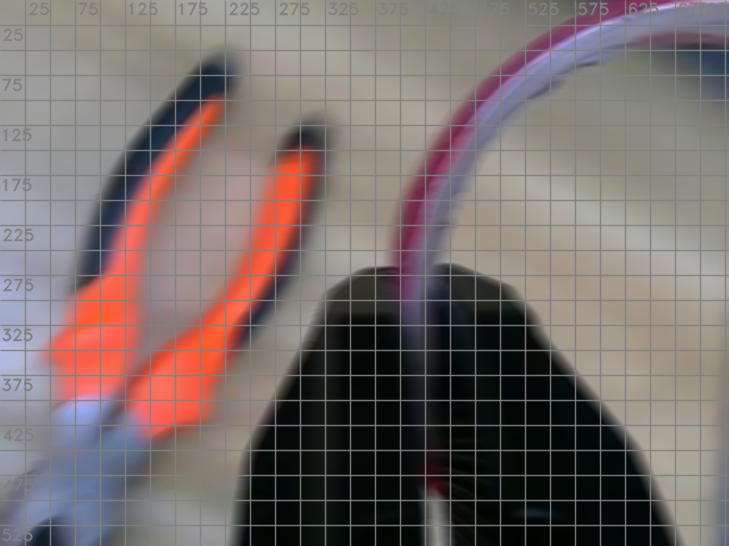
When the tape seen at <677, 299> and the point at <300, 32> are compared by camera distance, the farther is the tape seen at <677, 299>.
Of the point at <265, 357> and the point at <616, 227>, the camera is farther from the point at <616, 227>.
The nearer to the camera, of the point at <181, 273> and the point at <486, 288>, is the point at <486, 288>.
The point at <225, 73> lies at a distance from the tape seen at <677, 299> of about 215 millimetres.
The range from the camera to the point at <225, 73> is 221 millimetres.
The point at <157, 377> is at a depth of 190 millimetres.
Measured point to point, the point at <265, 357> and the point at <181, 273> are 35 millimetres apart.
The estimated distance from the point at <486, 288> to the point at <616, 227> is 245 millimetres.
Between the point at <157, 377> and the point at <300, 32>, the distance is 132 millimetres.
